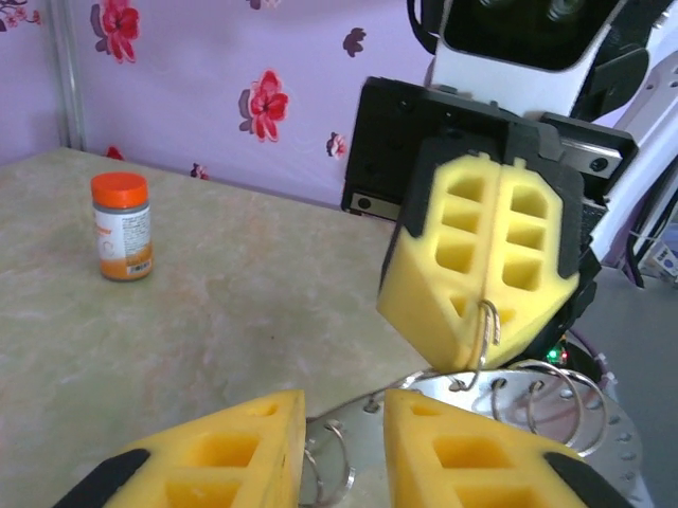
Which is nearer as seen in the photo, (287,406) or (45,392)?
(287,406)

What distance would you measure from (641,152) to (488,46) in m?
0.316

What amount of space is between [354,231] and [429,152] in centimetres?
53.2

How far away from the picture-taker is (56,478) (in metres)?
0.269

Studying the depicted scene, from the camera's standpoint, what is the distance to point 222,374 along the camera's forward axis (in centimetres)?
36.9

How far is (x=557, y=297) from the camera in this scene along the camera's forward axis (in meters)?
0.111

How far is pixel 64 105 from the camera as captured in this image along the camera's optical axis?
0.743 meters

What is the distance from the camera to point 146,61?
707 mm

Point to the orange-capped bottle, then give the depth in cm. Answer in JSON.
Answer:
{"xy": [123, 224], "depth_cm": 41.8}

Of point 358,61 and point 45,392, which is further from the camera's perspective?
point 358,61

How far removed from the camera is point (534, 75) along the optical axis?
0.141 m

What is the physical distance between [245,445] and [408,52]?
672mm

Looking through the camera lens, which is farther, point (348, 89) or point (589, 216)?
point (348, 89)

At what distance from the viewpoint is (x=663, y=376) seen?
1.580ft

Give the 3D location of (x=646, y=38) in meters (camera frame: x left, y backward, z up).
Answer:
(-0.177, -0.237, 0.124)

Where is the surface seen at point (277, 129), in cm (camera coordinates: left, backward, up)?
(10.8, -72.5, 21.6)

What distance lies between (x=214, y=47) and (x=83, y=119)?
0.303m

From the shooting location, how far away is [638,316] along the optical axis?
58.6cm
